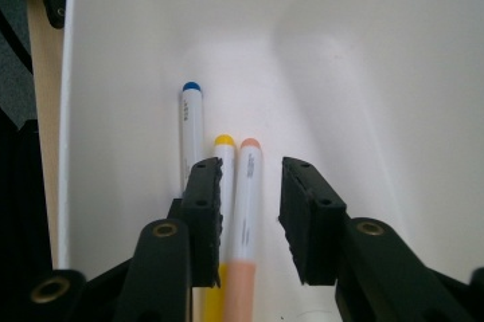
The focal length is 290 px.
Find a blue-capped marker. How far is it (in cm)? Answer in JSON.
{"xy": [191, 126], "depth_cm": 20.9}
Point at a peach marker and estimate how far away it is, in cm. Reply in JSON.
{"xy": [246, 222], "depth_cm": 19.7}
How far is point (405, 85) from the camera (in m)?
0.204
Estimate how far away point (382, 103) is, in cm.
22.5
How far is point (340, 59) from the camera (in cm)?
25.0
